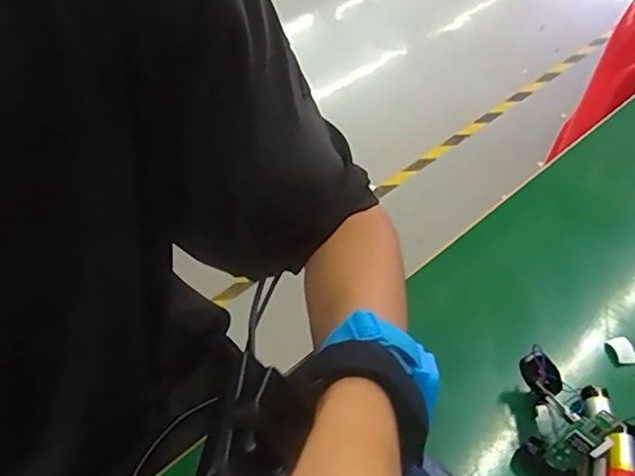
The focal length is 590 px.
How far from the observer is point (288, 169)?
0.327 metres

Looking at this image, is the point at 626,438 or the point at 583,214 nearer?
the point at 626,438

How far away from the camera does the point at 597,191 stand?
487 millimetres

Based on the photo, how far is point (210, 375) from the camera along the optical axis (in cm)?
45.8

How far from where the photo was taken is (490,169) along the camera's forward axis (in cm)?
189.1

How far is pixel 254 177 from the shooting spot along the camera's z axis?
0.315 meters

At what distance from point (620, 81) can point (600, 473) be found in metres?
1.384

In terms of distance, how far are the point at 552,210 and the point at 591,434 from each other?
0.713ft

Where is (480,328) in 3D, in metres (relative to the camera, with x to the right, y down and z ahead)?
(0.110, 0.061, 0.396)

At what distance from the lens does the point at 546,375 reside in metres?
0.350

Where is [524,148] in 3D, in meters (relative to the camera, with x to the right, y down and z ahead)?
(0.629, -0.270, 1.805)

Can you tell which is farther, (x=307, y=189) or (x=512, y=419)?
(x=512, y=419)

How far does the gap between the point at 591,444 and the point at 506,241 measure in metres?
0.183

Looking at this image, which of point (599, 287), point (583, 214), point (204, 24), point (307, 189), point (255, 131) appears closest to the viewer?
point (204, 24)

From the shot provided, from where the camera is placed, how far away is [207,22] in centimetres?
25.3

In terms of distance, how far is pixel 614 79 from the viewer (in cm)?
148.3

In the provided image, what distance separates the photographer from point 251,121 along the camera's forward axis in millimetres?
294

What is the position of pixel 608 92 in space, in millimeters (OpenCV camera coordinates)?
(740, -370, 1521)

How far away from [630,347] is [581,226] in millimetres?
115

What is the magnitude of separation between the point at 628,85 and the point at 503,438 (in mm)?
1339

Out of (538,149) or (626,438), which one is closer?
(626,438)

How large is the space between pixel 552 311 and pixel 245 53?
0.884 feet

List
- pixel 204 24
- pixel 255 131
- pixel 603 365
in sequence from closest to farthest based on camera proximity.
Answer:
pixel 204 24
pixel 255 131
pixel 603 365
